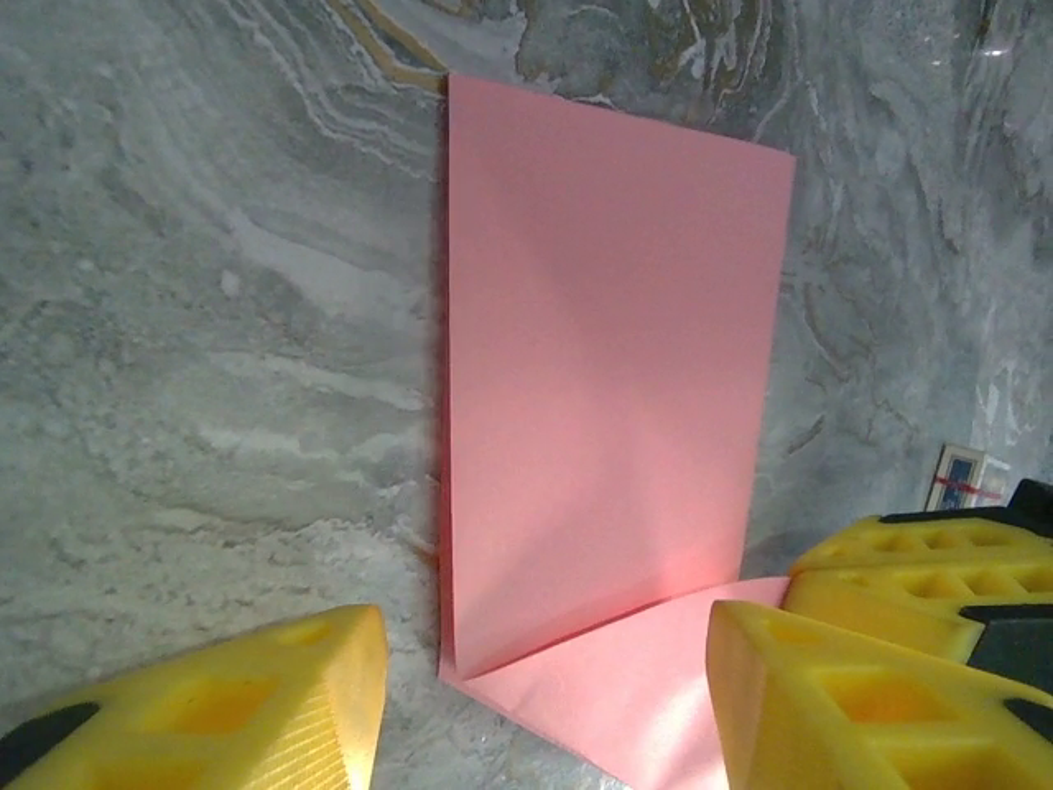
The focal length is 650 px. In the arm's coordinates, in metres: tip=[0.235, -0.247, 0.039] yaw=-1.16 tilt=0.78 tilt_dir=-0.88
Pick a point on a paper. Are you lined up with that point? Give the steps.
Paper: at (619, 239)
Where the gripper would land if lowered straight down: (436, 570)
Error right in the picture ≈ 0.043 m
Error up in the picture ≈ 0.056 m
Picture right, in the arm's axes = (cos(yaw), sin(yaw)) = (cos(-1.16), sin(-1.16)) = (0.399, -0.917)
Picture up, in the arm's axes = (-sin(yaw), cos(yaw)) = (0.917, 0.399)
Move = error right × picture right + error up × picture up = 0.043 × (0.399, -0.917) + 0.056 × (0.917, 0.399) = (0.069, -0.017) m
New position = tip + move = (0.235, -0.247) + (0.069, -0.017) = (0.304, -0.264) m
Length of the move = √(0.069² + (-0.017)²) = 0.071 m
Lined up (within 0.02 m)? 0.071 ≥ 0.02, so no
